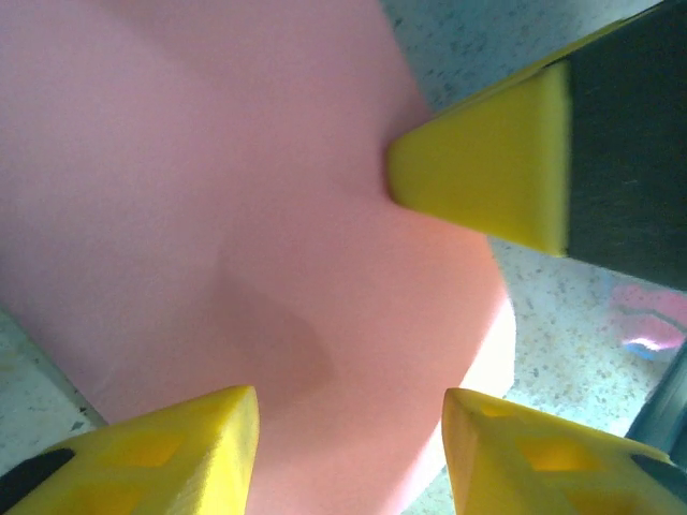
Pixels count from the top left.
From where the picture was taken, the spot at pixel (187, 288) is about 0.10 meters away.
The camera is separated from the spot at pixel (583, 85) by 0.07 meters.
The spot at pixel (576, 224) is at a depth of 0.08 meters.
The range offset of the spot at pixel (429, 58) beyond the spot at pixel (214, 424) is 0.07 meters.
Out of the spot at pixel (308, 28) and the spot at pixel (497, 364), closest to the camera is the spot at pixel (308, 28).
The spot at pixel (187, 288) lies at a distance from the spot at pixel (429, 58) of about 0.11 meters.
